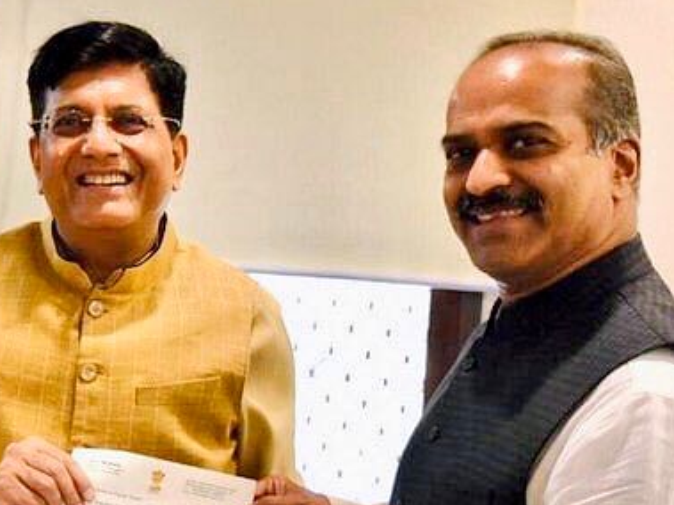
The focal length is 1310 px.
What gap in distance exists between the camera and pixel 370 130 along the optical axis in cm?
284

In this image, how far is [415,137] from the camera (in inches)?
109

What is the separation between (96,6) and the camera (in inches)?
129

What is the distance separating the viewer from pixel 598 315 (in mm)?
1288

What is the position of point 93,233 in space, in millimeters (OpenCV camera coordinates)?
(-288, -23, 1547)

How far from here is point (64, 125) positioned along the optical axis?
1530 millimetres

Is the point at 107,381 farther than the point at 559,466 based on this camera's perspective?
Yes

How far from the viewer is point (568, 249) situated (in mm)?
1325

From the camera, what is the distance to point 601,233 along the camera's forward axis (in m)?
1.33

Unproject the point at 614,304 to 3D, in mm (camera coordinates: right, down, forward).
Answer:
(254, 51, 1287)

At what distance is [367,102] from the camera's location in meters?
2.84

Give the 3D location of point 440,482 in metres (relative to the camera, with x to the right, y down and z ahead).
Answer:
(0.10, 0.23, 1.32)

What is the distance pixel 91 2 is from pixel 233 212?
2.28 ft

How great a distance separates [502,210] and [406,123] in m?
1.50

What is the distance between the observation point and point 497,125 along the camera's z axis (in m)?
1.30

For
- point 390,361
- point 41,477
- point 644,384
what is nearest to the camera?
point 644,384

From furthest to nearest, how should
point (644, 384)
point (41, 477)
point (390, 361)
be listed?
point (390, 361)
point (41, 477)
point (644, 384)

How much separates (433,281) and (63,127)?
50.7 inches

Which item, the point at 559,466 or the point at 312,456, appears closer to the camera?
the point at 559,466

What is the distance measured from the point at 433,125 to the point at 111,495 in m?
1.49

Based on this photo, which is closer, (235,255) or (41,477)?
(41,477)

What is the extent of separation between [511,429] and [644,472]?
160 millimetres

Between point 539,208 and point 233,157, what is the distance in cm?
180
